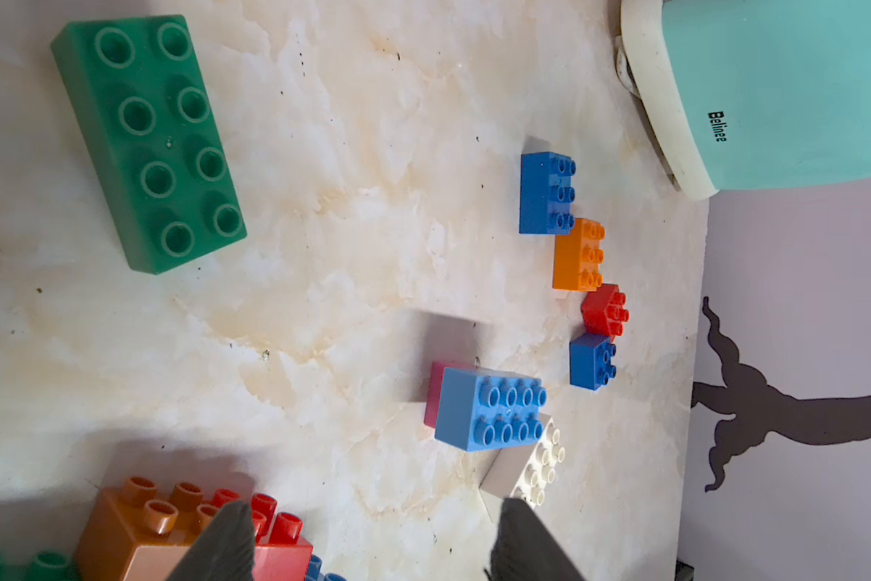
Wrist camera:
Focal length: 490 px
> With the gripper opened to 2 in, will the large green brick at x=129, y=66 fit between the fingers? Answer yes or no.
yes
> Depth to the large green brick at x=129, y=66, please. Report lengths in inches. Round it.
5 in
